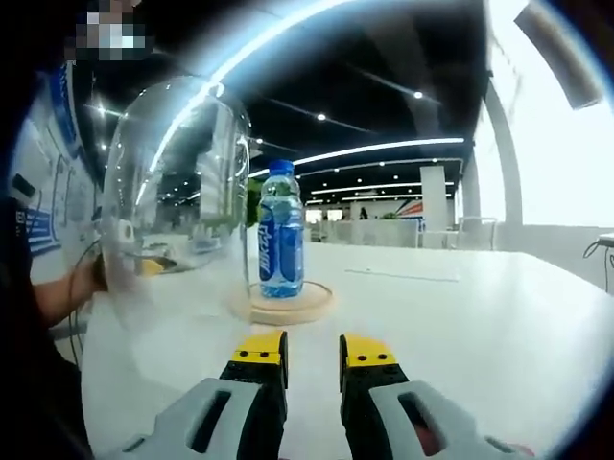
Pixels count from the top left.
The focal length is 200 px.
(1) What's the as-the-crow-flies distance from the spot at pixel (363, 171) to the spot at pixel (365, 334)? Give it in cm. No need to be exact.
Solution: 545 cm
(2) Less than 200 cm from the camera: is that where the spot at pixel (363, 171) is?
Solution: No
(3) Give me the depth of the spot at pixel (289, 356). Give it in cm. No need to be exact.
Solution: 16 cm
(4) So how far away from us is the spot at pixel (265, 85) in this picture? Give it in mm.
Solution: 2244 mm
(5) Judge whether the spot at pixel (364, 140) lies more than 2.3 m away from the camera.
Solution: Yes
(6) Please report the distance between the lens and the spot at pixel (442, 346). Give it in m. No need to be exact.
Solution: 0.15 m
